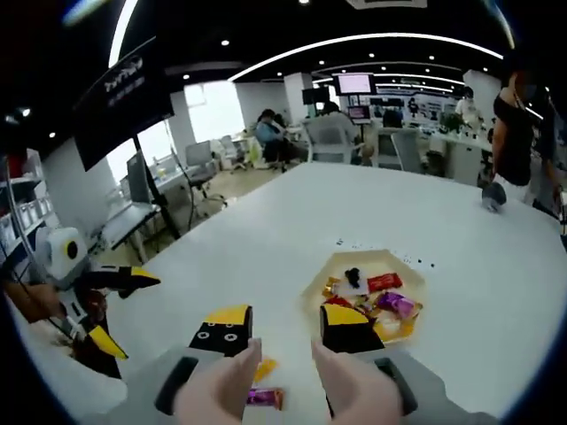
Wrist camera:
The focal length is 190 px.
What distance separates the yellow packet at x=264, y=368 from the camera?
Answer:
20.9 cm.
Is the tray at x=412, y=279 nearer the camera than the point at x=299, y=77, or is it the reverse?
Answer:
The tray at x=412, y=279.
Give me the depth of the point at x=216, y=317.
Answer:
8.2 cm.
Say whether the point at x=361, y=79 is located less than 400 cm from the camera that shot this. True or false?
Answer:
True.
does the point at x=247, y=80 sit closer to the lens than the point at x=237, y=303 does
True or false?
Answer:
False.
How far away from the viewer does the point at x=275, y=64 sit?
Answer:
393.5 cm.
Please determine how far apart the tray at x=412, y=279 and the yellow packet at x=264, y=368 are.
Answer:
28.9 cm.
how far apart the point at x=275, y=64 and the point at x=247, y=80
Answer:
113.5 cm.
